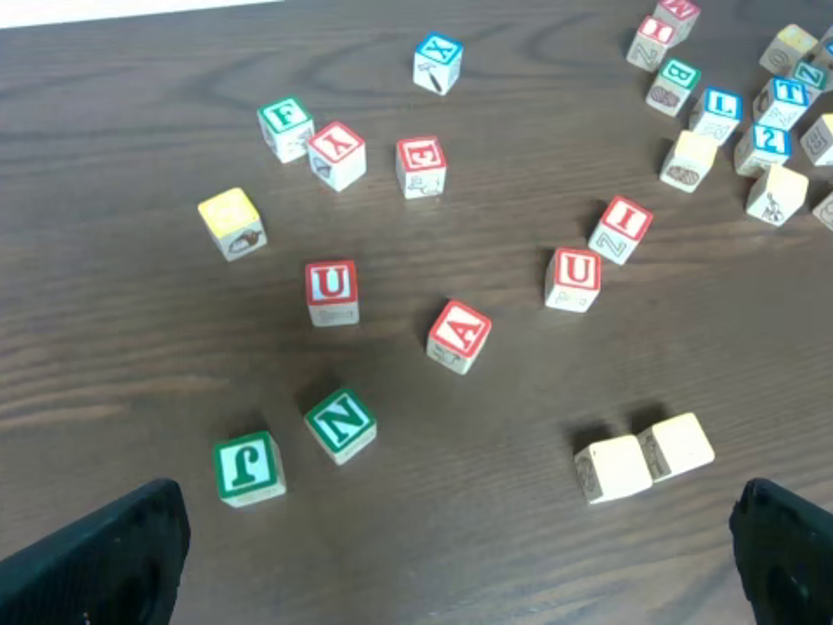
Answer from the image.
Toward the yellow-topped block at pixel (229, 214), does the green block at pixel (341, 422) need to move up or down in the image?
A: up
B: down
=> A
Without touching the camera, which way should the yellow-topped block at pixel (229, 214) be moved sideways so that it's centred horizontally in the frame?
A: right
B: left
=> A
For grasp planning: is the width of the green block at pixel (341, 422) more than 20 mm?
A: No
B: Yes
=> B
